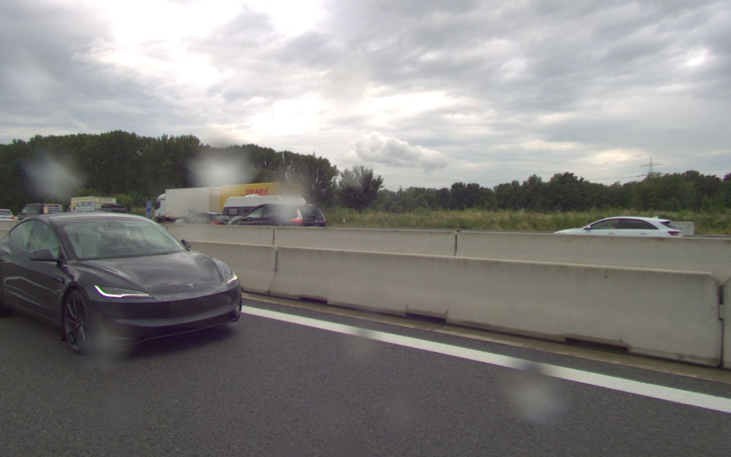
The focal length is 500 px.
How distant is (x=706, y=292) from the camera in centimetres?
493

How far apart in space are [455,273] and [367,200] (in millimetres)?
63759

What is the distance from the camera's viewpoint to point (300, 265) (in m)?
8.12

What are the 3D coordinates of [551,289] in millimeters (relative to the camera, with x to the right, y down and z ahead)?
(2051, 650, 5728)

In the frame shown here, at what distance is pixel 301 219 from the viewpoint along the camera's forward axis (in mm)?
17104

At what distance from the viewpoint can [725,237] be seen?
866cm

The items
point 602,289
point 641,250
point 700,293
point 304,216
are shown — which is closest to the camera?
point 700,293

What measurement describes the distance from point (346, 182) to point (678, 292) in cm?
6729

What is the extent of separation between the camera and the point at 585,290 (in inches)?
219

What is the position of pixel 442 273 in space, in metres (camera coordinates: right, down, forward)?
(0.99, 0.57, 6.57)

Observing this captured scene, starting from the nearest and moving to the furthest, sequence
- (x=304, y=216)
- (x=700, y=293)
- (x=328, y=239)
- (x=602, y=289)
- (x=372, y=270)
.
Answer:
(x=700, y=293)
(x=602, y=289)
(x=372, y=270)
(x=328, y=239)
(x=304, y=216)

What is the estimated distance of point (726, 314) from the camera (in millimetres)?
4859

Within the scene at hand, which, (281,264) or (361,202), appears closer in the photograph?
(281,264)

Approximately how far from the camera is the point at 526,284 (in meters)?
5.92

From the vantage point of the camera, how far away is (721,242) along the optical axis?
8.52 metres

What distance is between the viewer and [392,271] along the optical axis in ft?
23.0

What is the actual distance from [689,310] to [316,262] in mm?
4789

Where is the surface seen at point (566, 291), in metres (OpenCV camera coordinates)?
(2.16, 0.66, 5.61)

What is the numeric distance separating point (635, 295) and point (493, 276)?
4.83 ft

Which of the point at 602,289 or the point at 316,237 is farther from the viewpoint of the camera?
the point at 316,237

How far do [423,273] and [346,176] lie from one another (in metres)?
65.2

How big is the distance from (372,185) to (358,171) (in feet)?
9.39

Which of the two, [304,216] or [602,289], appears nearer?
[602,289]
